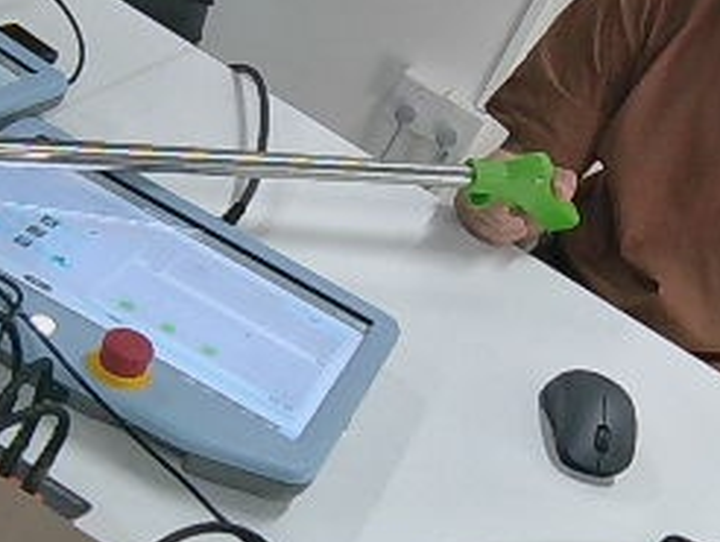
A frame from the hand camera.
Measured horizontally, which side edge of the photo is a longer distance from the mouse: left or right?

left

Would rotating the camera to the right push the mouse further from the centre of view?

no

